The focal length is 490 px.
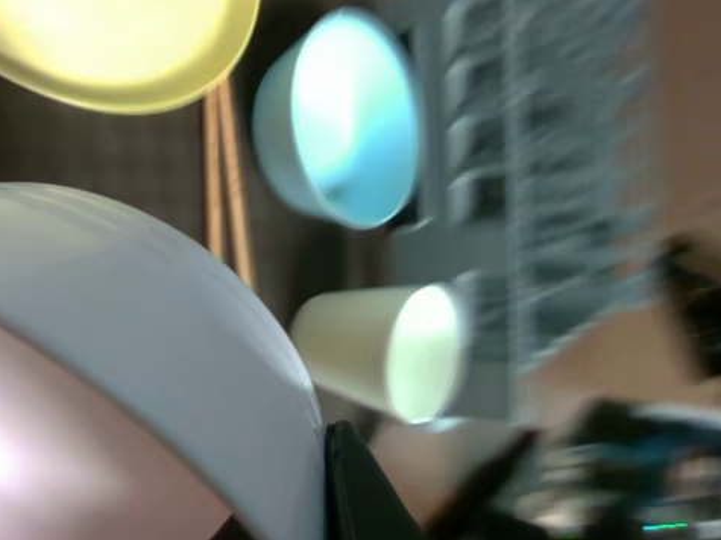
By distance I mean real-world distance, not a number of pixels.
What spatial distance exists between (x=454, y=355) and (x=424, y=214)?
12.0cm

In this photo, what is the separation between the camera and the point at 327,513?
0.228ft

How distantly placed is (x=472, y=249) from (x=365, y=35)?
16.1cm

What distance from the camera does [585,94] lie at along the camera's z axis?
66.7 cm

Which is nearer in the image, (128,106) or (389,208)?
(128,106)

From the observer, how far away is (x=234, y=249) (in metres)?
0.266

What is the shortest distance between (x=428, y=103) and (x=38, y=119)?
25.8cm

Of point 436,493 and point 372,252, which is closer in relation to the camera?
point 372,252

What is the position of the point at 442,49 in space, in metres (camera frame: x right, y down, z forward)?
(0.057, -0.156, 0.354)

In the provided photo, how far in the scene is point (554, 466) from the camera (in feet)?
2.236

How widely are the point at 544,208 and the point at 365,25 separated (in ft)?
1.324

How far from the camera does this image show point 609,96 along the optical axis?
0.708m

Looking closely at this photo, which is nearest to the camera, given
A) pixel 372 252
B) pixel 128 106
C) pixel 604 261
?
pixel 128 106

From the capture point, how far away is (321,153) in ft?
1.064

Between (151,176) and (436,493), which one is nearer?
(151,176)

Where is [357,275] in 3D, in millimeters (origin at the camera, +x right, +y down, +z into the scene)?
(-3, 4, 361)

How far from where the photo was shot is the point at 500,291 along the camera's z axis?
0.353 m

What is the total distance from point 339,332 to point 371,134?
0.143m

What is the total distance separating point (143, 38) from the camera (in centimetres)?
22.2

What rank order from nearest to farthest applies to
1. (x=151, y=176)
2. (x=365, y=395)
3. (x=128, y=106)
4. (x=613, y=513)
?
(x=128, y=106)
(x=151, y=176)
(x=365, y=395)
(x=613, y=513)

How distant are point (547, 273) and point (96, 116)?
519 mm

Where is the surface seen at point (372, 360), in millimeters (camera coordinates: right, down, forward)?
(6, 46, 255)

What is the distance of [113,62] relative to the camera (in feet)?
0.693
